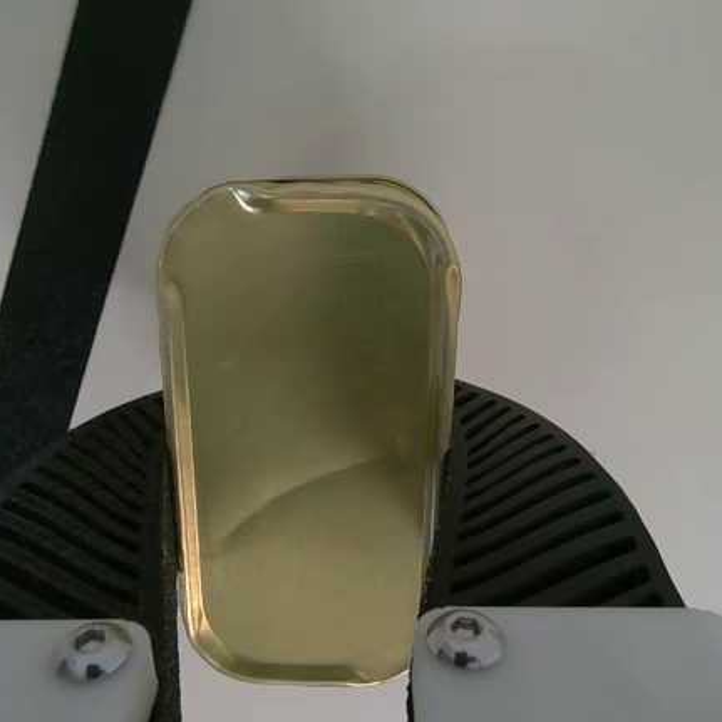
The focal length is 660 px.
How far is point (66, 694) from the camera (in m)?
0.06
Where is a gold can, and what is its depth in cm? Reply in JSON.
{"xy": [310, 292], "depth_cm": 10.0}
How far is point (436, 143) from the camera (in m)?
0.19
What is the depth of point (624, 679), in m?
0.06
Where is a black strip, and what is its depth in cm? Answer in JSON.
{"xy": [123, 42], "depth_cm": 16.2}
